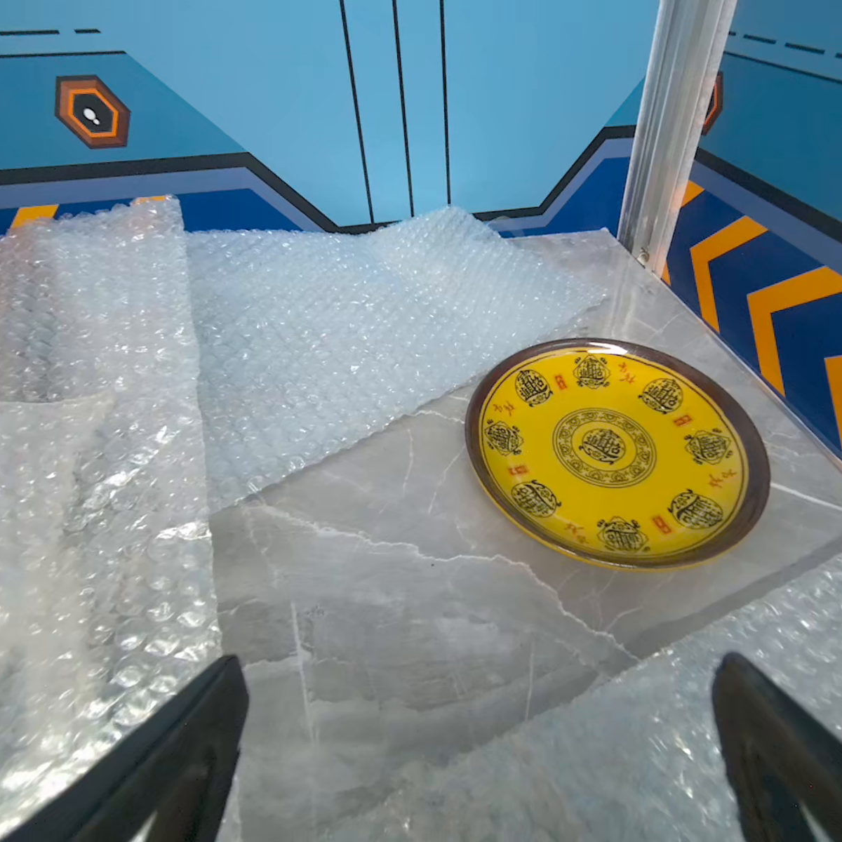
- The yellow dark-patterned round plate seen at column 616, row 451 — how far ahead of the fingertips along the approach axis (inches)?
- I'd say 6.3 in.
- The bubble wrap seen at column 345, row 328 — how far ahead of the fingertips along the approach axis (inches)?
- I'd say 9.0 in.
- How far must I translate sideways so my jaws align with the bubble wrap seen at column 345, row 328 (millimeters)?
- I'd say 88 mm left.
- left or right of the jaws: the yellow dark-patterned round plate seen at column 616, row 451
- I'm going with right.
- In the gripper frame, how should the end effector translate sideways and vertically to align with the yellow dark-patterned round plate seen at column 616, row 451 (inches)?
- Move 2.9 in right and 1.8 in down.
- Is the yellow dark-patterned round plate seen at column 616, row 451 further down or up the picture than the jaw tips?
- In the picture, the yellow dark-patterned round plate seen at column 616, row 451 appears further up.
